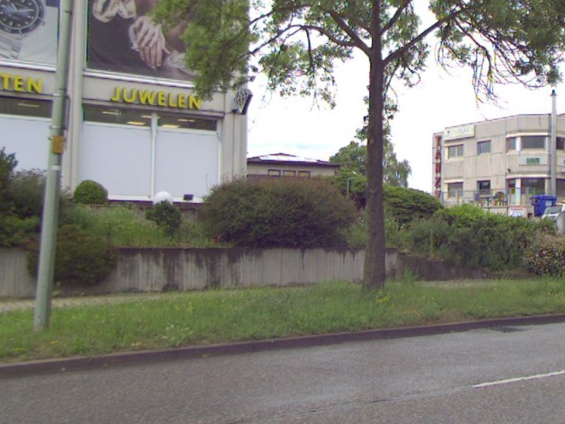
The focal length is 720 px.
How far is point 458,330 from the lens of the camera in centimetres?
1048

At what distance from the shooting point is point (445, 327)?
10527mm

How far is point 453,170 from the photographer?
2126 inches

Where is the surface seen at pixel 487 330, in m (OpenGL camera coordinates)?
(3.04, -1.68, -10.35)

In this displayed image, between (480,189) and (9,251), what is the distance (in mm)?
33842

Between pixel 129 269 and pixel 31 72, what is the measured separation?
7.61 m

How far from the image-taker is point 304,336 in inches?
380

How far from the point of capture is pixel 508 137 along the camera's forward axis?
173 ft

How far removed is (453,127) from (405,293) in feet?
144

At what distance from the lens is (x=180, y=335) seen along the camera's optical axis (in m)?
9.18

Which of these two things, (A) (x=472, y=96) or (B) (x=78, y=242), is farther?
(B) (x=78, y=242)

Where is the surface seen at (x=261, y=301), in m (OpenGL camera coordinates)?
(-0.29, -1.25, -10.45)

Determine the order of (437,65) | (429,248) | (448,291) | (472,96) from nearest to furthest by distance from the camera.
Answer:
1. (448,291)
2. (472,96)
3. (437,65)
4. (429,248)

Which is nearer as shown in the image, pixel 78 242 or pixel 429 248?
pixel 78 242

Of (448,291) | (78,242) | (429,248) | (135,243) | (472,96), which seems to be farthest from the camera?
(429,248)

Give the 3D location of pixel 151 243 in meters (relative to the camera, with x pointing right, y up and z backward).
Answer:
(-2.92, -0.69, -16.60)

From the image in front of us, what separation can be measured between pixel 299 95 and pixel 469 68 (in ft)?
11.9

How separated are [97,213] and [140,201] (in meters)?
2.42

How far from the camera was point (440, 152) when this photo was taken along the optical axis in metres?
57.7

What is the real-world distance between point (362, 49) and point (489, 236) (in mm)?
9354

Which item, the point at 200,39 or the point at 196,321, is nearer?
the point at 196,321

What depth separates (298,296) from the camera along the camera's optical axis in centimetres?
1128

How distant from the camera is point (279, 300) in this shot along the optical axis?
10956 millimetres
